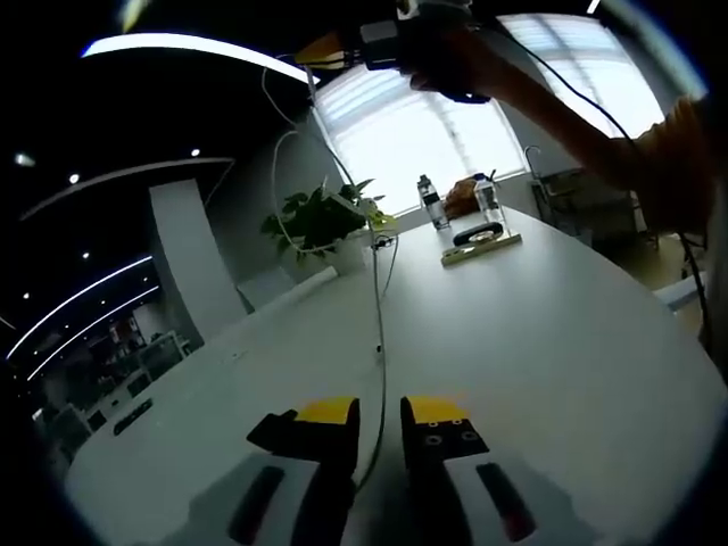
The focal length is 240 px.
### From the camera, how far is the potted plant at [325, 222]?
31.3 in

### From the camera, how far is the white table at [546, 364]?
4.5 in

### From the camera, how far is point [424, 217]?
85.7 in

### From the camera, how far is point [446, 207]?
48.2 in

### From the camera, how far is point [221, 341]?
23.4 in

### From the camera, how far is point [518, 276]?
9.3 in

